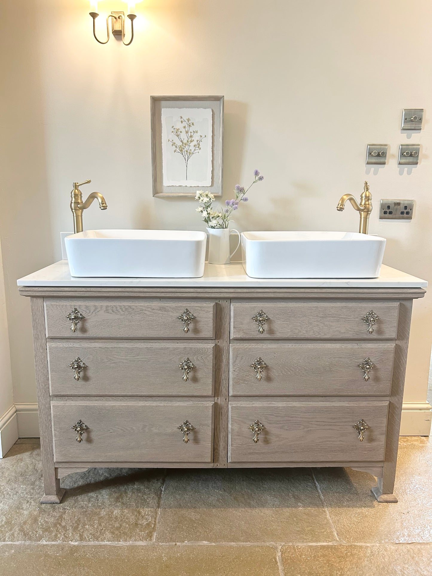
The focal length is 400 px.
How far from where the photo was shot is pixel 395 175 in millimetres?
1832

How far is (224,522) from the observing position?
4.69ft

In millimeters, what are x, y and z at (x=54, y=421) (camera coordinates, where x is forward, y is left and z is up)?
(1465, 595, -490)

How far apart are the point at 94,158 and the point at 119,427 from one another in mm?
1168

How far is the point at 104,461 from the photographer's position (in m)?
1.49

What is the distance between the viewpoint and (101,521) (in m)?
1.43

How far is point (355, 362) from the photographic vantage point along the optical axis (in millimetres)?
1448

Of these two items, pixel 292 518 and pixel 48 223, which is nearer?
pixel 292 518

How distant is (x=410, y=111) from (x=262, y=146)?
67cm

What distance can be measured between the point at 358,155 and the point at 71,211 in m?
1.35

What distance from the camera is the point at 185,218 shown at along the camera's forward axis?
1.85 metres

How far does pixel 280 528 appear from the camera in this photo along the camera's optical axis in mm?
1404

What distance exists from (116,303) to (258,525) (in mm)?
939

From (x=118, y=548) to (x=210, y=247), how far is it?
1.15 meters

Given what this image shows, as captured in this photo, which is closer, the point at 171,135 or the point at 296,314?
the point at 296,314

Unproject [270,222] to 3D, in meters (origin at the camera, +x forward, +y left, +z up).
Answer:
(1.87, -0.26, 0.31)

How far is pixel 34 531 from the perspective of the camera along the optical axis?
139cm

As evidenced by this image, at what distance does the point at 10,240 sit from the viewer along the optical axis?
187 cm

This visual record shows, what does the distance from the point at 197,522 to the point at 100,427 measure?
0.49 m

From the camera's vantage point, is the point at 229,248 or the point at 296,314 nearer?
the point at 296,314

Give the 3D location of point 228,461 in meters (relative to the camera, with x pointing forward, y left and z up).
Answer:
(1.51, -0.05, -0.66)
